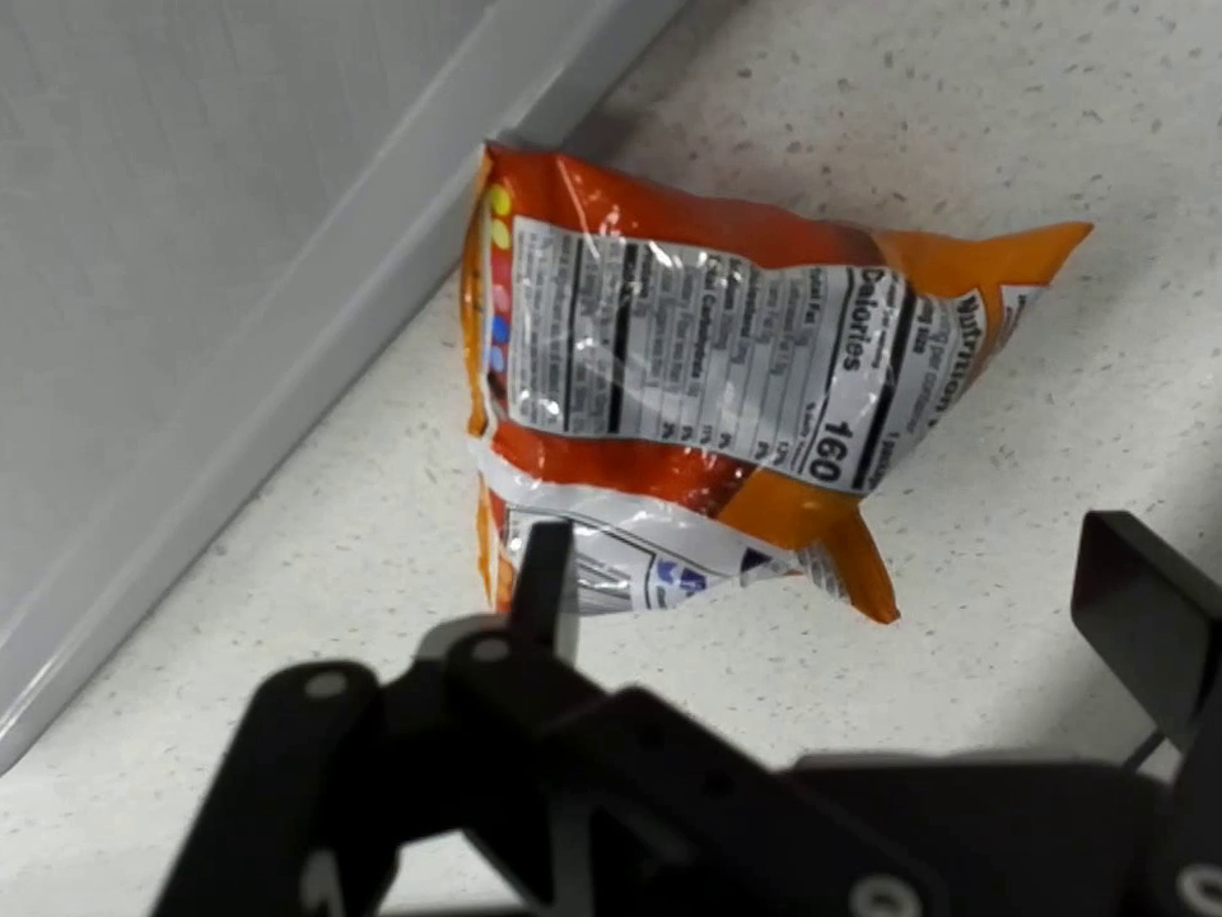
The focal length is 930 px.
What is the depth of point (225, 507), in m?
0.210
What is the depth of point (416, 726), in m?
0.108
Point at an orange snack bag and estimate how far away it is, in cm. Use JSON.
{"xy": [709, 357], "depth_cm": 16.9}
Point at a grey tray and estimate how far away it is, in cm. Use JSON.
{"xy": [60, 319], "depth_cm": 19.1}
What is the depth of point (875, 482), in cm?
17.4
